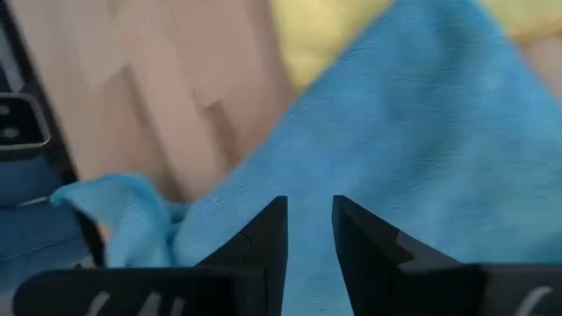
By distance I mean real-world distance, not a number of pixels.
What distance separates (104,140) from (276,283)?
206mm

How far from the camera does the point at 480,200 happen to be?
135mm

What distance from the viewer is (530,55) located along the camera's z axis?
126 millimetres

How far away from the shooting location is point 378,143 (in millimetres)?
148

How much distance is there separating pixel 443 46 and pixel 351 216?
0.101 m

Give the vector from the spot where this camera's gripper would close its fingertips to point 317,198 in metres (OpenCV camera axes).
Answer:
(0.008, 0.004, 0.052)

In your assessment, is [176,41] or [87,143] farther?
[87,143]

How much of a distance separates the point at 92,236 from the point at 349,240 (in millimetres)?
241

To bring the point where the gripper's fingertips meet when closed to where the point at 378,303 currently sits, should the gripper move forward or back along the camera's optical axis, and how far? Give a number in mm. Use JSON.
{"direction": "back", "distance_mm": 42}

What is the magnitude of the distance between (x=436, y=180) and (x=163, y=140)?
0.565 ft

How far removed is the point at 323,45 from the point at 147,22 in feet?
0.410

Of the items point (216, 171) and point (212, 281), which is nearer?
point (212, 281)

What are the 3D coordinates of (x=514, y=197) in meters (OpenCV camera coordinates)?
(0.106, 0.017, 0.130)

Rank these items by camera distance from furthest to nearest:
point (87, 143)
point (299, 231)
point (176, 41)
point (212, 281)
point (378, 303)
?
point (87, 143)
point (176, 41)
point (299, 231)
point (378, 303)
point (212, 281)

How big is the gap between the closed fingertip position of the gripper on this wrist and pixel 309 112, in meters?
0.065

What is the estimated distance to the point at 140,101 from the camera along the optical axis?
0.665ft

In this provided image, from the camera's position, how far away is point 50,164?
23.6 cm

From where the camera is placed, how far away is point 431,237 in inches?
5.64

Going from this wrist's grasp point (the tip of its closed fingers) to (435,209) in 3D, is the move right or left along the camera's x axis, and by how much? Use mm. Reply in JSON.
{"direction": "right", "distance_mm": 64}

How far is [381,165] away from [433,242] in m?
0.046

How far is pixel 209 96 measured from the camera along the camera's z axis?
18.3 cm

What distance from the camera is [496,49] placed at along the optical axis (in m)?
0.125

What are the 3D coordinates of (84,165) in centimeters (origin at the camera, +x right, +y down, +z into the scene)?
(-16.3, 0.5, 22.9)

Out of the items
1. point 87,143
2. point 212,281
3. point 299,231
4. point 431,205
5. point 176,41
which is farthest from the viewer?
point 87,143

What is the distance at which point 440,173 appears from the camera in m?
0.138

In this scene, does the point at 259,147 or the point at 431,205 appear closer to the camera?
the point at 431,205

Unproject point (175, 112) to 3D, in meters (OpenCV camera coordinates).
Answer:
(-0.075, -0.032, 0.193)
